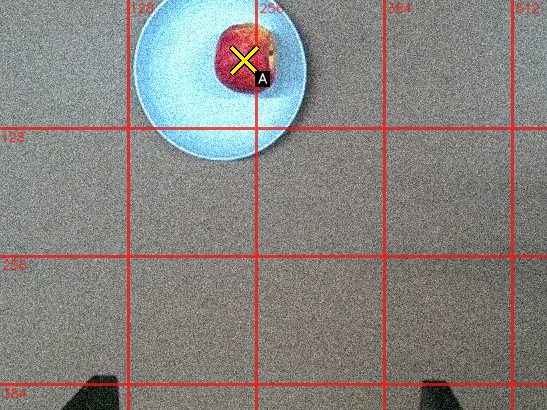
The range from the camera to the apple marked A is 0.530 m.
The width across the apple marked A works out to 0.061 m.
